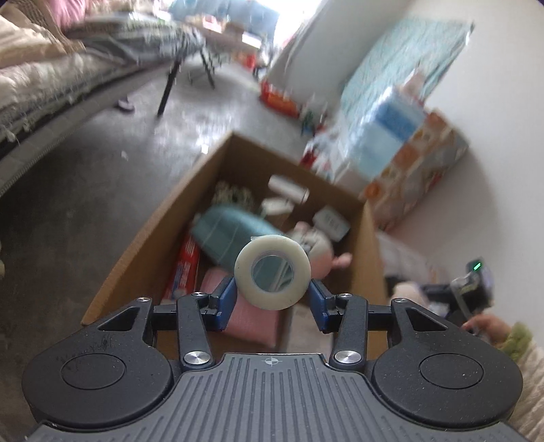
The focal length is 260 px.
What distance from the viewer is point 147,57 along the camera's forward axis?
58.7 centimetres

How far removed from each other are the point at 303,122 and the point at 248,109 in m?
0.531

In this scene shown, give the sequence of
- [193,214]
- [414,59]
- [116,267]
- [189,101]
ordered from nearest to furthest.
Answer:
[116,267] → [193,214] → [414,59] → [189,101]

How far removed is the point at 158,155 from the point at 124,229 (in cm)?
43.5

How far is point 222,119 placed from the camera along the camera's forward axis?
1.510 m

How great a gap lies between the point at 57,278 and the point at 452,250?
1.172 meters

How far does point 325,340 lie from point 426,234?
0.693m

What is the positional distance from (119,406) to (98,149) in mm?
1128

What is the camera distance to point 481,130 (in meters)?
0.655

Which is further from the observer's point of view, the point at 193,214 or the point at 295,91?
the point at 295,91

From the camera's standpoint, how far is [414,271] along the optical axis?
57.2cm

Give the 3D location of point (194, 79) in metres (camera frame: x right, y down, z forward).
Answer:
(-0.638, -1.173, 1.762)

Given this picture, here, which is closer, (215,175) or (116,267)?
(116,267)

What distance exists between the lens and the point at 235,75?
2325mm

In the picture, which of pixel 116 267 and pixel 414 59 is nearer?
pixel 116 267

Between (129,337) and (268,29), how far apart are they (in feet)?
12.206

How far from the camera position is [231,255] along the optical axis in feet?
1.027

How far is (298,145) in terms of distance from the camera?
1.807 metres

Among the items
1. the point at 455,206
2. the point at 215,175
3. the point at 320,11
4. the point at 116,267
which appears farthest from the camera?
the point at 320,11

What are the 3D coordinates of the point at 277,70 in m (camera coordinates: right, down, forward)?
(0.039, -1.451, 2.103)

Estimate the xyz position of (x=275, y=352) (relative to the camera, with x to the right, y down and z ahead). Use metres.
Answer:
(0.003, 0.156, 0.285)

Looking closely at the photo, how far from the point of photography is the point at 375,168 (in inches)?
38.20

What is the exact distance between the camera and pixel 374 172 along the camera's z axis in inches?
38.38
